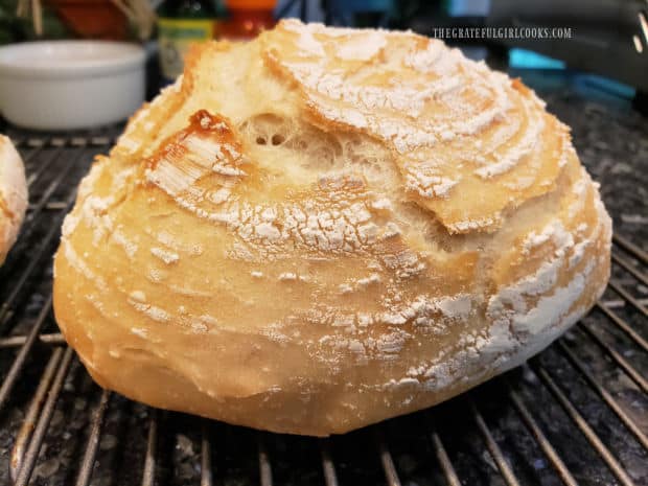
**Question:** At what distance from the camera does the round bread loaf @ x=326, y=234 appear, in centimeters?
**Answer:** Approx. 29.9 cm

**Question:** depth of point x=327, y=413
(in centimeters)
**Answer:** Approx. 30.1 cm

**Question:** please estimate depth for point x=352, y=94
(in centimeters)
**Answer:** Approx. 32.6 cm

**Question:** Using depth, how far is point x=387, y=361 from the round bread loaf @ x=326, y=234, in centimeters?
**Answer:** Approx. 4.7 cm

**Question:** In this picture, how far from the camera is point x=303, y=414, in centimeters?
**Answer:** Approx. 30.0 cm

